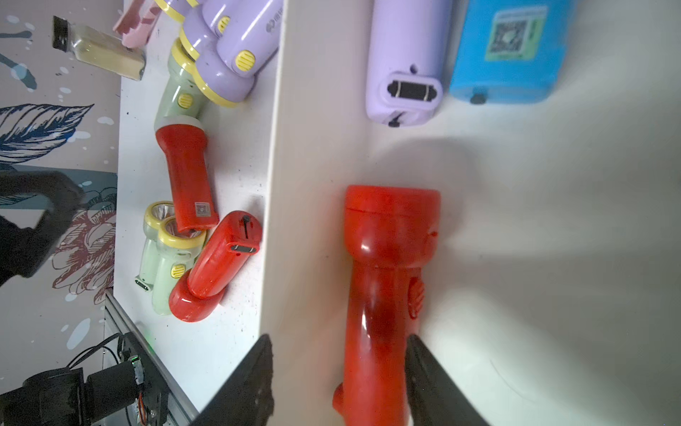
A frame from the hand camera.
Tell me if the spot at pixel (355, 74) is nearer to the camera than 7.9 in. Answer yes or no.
Yes.
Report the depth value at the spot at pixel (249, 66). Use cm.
20.1 cm or so.
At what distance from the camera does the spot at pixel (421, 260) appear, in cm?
It's 10.6 cm away.
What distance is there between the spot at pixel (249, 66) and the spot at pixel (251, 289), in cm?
approx 18.8 cm
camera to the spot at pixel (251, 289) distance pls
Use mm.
235 mm.
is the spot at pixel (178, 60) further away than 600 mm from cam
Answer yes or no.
No.
